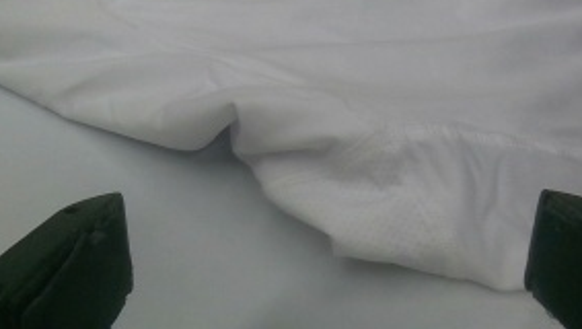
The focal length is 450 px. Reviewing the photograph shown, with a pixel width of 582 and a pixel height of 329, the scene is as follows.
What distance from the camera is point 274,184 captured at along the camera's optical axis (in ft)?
0.552

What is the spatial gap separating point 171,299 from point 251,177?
0.057 meters

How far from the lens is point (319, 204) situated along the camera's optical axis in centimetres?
16.2

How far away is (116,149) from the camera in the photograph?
0.188 meters

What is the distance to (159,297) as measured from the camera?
5.74 inches

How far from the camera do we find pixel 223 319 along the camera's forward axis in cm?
14.2

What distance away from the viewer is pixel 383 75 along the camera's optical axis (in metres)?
0.225

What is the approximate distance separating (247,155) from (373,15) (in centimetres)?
13.4

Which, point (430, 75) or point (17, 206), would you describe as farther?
point (430, 75)

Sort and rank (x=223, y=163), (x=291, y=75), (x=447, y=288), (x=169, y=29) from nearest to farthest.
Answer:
(x=447, y=288) < (x=223, y=163) < (x=291, y=75) < (x=169, y=29)

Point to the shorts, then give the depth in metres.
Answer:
(381,91), 0.216 metres

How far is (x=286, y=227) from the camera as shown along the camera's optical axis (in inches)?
6.51

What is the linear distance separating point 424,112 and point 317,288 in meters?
0.103

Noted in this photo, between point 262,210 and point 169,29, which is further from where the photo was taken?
point 169,29

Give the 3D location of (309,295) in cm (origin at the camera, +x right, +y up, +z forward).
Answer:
(0.6, -4.4, 14.8)

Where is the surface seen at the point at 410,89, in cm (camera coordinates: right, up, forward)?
(5.8, 3.6, 21.8)

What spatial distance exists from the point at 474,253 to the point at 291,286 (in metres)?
0.066

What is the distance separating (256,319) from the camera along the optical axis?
0.142 m
